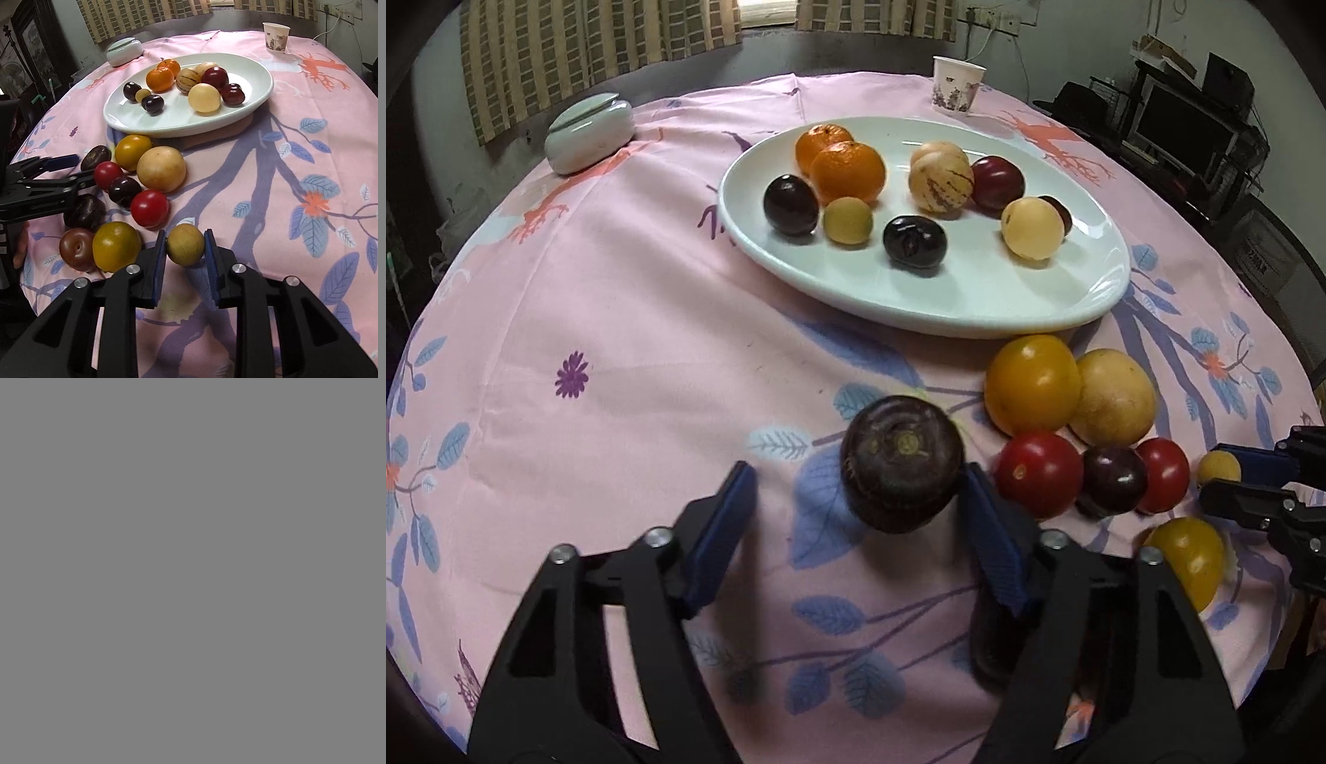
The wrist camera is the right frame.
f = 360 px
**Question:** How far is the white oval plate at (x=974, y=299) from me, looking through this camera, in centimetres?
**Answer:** About 16.7 centimetres from the camera.

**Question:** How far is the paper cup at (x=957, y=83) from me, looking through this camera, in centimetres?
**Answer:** About 34.4 centimetres from the camera.

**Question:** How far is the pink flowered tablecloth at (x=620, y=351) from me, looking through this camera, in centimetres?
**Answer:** About 15.0 centimetres from the camera.

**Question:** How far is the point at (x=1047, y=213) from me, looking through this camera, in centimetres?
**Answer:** About 16.8 centimetres from the camera.

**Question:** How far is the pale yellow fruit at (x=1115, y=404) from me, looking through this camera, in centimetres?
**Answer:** About 11.3 centimetres from the camera.

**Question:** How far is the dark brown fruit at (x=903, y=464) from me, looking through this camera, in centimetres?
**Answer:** About 10.4 centimetres from the camera.

